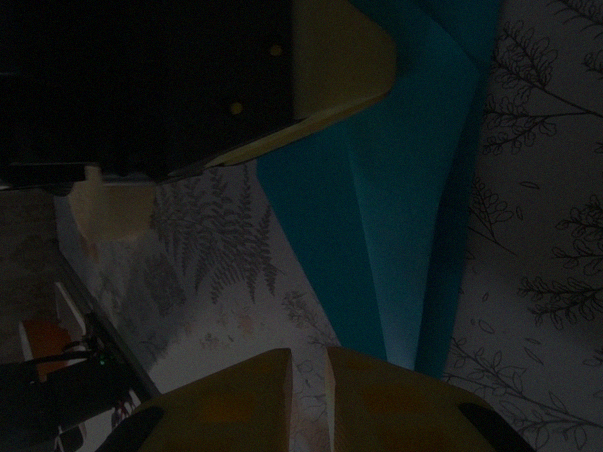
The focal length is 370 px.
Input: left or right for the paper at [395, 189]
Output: right
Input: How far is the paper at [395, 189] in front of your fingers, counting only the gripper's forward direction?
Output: 48 mm
